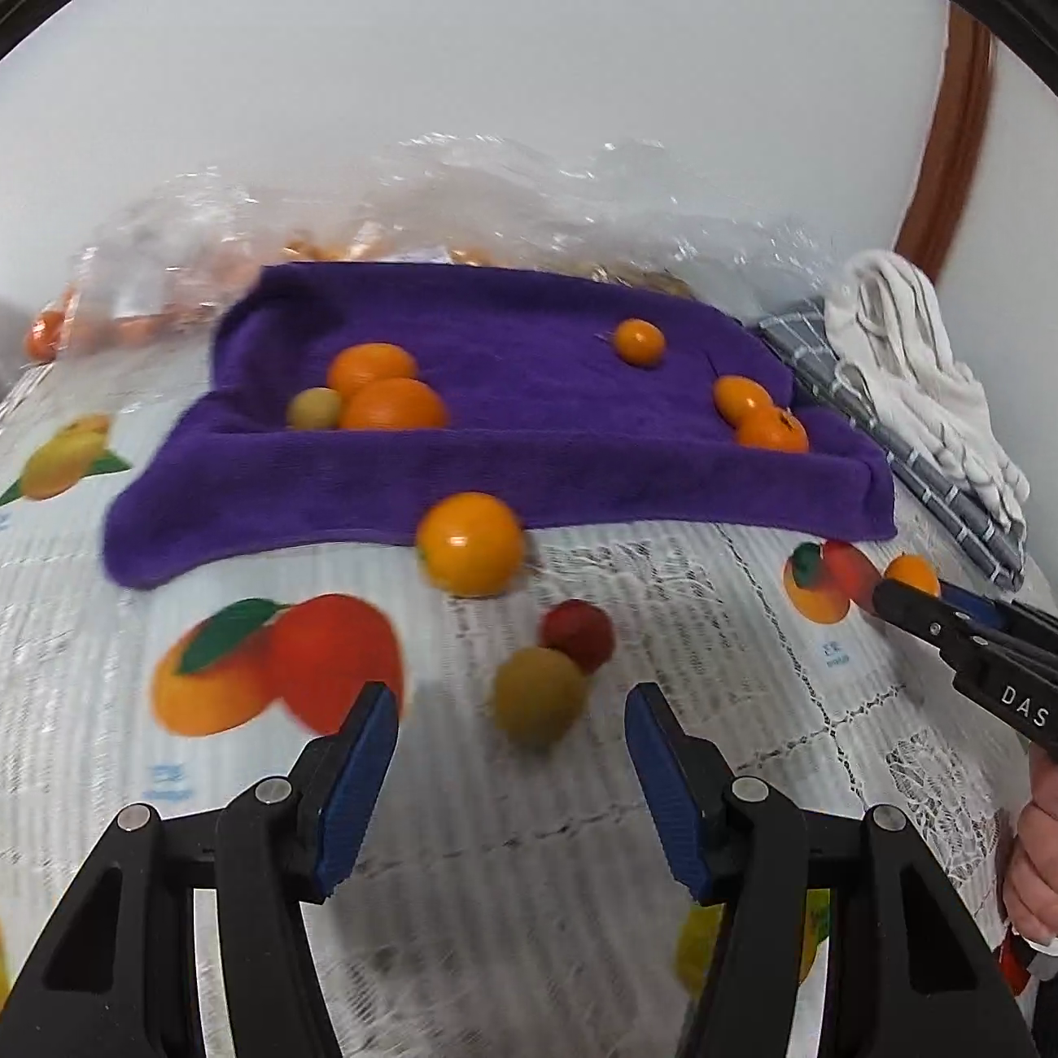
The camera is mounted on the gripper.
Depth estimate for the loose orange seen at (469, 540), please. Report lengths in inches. 5.9 in from the camera.
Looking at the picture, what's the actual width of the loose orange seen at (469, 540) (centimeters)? Close to 3.5 cm.
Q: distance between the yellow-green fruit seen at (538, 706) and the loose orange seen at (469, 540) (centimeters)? I'd say 5.4 cm.
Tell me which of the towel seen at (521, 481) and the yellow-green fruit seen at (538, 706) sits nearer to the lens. Should be the yellow-green fruit.
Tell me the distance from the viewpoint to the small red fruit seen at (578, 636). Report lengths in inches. 5.7 in from the camera.
